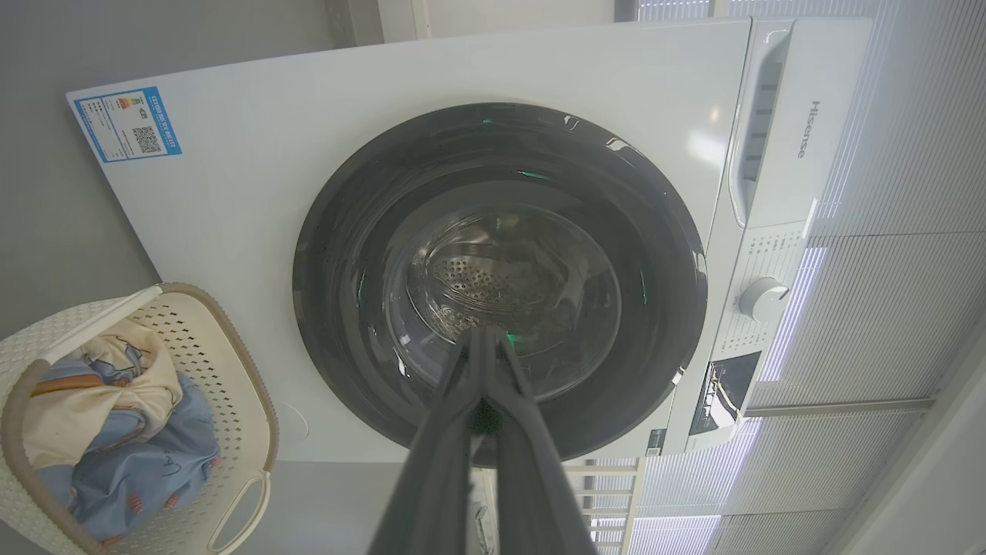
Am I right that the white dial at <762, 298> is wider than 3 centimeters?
Yep.
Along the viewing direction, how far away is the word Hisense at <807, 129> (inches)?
About 13.7 inches.
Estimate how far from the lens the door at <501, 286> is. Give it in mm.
About 490 millimeters.
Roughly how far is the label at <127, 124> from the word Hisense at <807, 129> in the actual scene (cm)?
About 68.0 centimeters.
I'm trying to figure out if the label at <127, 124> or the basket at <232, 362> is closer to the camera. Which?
The label.
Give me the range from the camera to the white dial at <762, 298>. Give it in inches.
About 16.8 inches.
